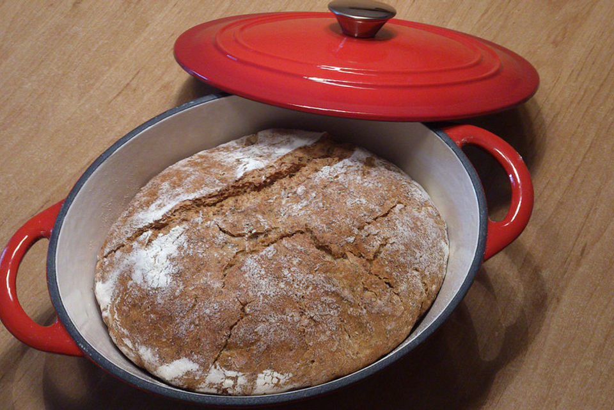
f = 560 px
length (the red pot lid) (metres): 0.26
the pot handle at x=516, y=180 depth from viewpoint (metres): 0.39
the round bread loaf at x=268, y=265–the pot handle at x=516, y=180 distance (metres): 0.18
the round bread loaf - width (metres): 0.24
